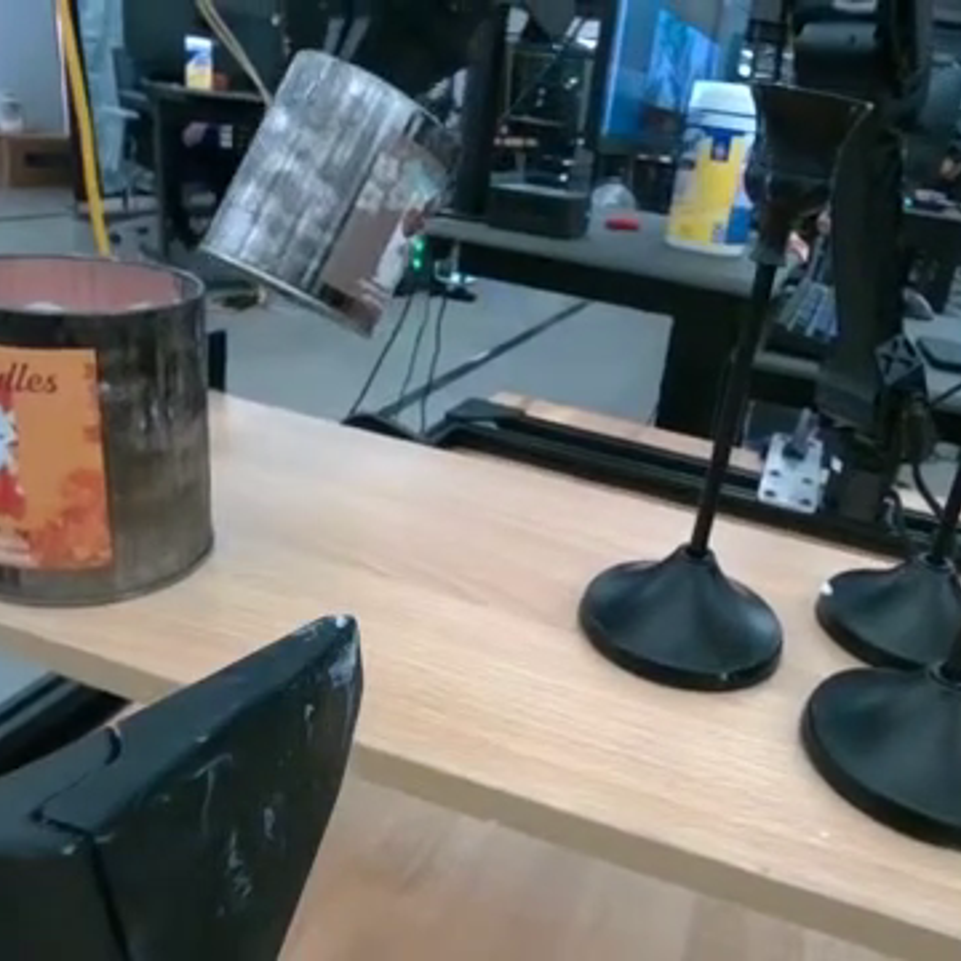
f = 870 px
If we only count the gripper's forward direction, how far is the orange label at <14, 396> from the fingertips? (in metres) 0.12 metres
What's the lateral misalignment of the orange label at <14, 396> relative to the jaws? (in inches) 6 inches to the left
